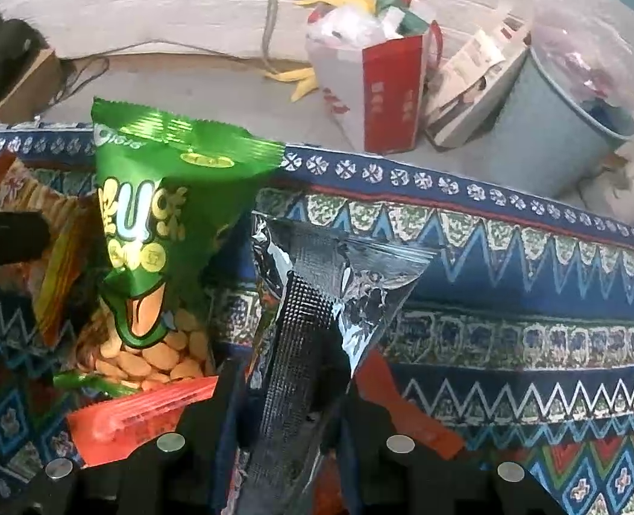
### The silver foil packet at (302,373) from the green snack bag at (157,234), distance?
About 6.7 cm.

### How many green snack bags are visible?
One

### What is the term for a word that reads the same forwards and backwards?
A palindrome

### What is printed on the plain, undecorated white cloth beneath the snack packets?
The cloth is not plain white; it is mainly blue and covered with decorative patterns.

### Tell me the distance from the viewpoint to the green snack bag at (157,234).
About 11.6 cm.

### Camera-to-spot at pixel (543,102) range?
About 46.9 cm.

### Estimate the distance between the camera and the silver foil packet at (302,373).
About 9.3 cm.

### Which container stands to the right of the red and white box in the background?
The pale blue bin

